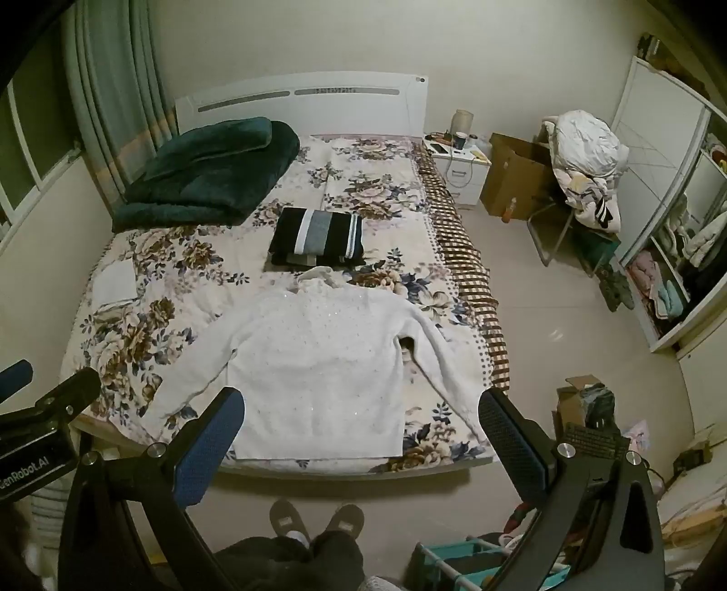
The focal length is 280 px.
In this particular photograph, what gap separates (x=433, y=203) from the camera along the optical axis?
1125 millimetres

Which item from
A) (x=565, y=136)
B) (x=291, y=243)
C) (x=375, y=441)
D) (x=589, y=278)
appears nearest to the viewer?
(x=375, y=441)

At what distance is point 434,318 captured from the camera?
0.80 m

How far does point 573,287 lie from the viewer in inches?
60.79

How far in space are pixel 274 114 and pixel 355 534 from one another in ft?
7.50

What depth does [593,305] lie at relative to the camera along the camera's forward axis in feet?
4.81

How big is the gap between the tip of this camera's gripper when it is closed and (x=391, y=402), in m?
0.58

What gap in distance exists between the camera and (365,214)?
1068 mm

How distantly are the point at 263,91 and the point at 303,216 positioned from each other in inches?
49.75

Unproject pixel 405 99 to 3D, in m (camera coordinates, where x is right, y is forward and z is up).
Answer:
(0.293, 1.430, 1.356)

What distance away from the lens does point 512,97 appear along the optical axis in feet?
4.43

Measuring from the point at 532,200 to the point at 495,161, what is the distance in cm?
39.9

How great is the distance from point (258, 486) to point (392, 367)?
0.73 metres

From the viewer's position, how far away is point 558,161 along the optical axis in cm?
121.4

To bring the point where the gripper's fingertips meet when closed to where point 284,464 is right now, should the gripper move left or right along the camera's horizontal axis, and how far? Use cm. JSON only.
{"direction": "left", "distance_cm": 19.0}

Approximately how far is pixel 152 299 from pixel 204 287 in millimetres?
222

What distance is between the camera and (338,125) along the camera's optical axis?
1558 mm

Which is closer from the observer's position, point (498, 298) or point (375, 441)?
point (375, 441)

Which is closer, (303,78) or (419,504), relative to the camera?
(419,504)

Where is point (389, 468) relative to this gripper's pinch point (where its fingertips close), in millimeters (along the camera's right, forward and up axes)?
(69, 471, -352)

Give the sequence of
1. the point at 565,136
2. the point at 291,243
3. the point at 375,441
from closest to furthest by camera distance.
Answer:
the point at 375,441 < the point at 291,243 < the point at 565,136

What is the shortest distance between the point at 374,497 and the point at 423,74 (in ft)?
7.46

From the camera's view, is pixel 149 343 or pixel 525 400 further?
pixel 525 400

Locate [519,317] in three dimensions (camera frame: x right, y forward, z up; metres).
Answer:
(0.888, 1.394, -0.046)

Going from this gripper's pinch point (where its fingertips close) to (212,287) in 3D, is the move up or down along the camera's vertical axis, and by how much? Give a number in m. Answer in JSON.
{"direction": "up", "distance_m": 0.107}

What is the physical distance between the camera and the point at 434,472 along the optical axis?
0.65m

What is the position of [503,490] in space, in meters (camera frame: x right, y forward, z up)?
(0.599, 0.878, -0.763)
